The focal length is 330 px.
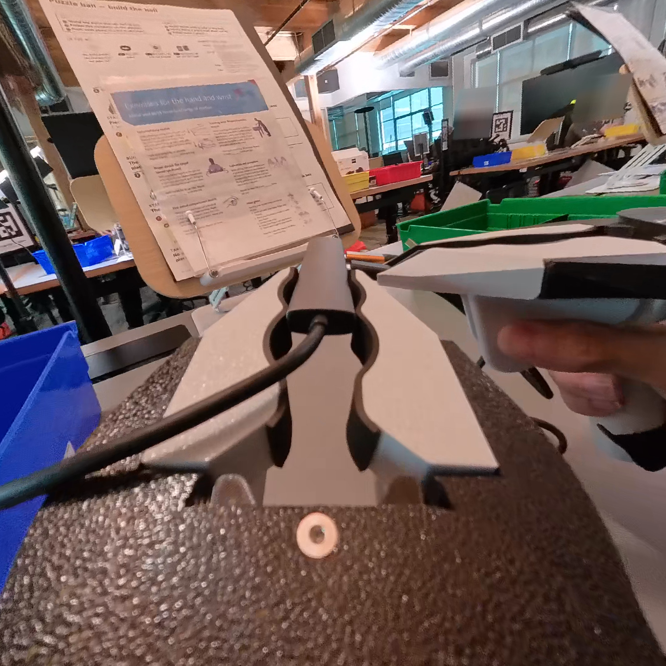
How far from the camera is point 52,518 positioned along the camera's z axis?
0.056m

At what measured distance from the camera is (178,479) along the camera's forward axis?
2.45 inches

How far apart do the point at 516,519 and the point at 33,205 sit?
881 millimetres

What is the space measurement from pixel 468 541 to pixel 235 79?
63.1cm

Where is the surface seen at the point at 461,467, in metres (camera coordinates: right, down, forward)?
(0.024, 0.025, 0.067)

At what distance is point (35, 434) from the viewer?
0.197 meters

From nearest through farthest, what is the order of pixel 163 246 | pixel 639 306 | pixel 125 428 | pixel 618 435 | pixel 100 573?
pixel 100 573, pixel 125 428, pixel 639 306, pixel 618 435, pixel 163 246

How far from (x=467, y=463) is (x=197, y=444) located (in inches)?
2.10

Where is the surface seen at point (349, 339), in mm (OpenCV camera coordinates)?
(19, 6, 422)

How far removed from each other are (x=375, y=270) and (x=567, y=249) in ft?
0.384

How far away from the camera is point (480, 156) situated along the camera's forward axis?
3.280 meters

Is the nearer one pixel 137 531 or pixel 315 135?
pixel 137 531

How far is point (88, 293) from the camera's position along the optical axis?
0.715 metres

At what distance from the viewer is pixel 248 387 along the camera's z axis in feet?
0.245

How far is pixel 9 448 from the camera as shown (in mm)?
163

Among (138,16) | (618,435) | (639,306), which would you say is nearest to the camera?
(639,306)

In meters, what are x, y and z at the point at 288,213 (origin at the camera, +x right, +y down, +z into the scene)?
(-0.066, -0.180, 0.479)

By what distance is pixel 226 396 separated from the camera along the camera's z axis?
0.237 ft

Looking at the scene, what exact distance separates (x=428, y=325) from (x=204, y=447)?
38.5 cm

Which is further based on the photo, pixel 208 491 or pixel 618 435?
pixel 618 435

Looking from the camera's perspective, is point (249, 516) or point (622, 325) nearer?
point (249, 516)

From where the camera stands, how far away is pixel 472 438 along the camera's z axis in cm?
7.2

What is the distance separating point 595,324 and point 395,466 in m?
0.114
